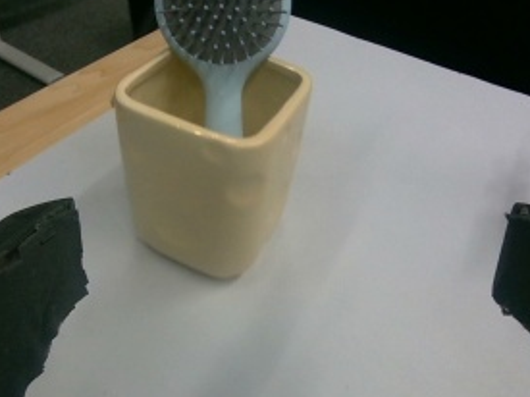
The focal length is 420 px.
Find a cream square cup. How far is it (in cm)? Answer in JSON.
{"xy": [207, 178], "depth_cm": 19.5}
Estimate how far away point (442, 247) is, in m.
0.297
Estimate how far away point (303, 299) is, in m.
0.258
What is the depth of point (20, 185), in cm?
29.9
